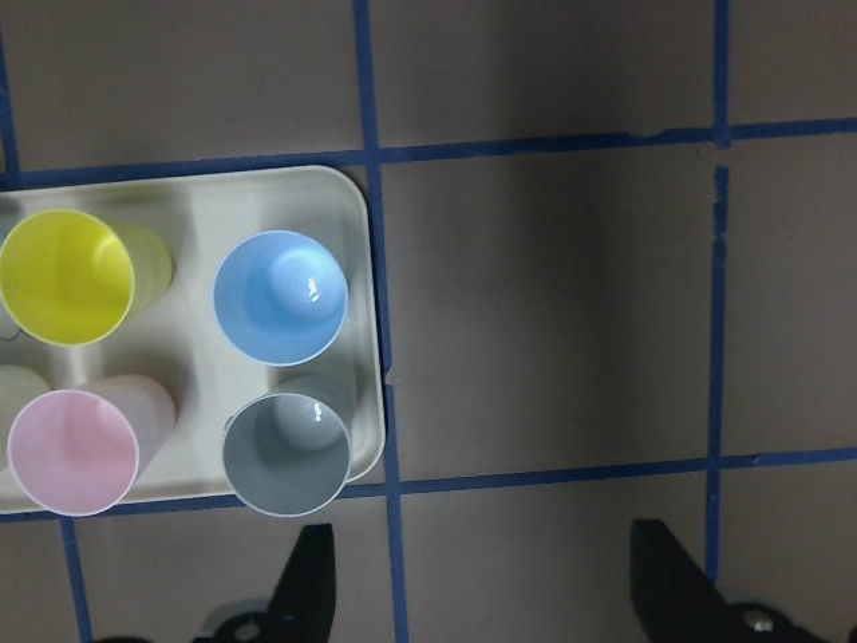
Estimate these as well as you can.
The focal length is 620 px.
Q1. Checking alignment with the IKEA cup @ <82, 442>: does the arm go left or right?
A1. left

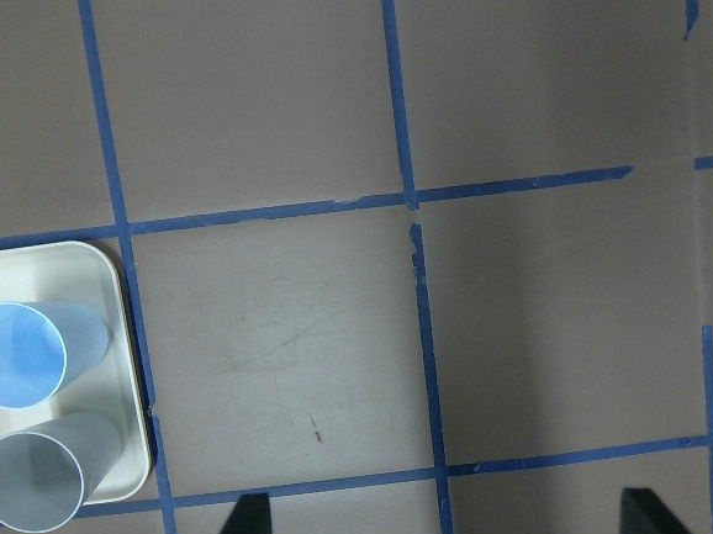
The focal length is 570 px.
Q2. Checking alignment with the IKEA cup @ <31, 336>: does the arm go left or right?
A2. left

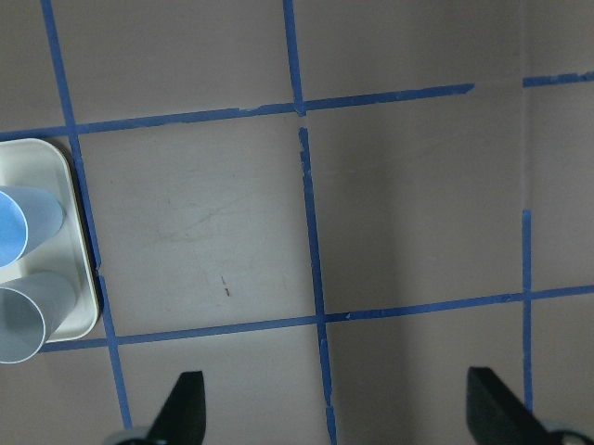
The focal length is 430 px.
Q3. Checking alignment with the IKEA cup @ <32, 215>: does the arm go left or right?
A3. left

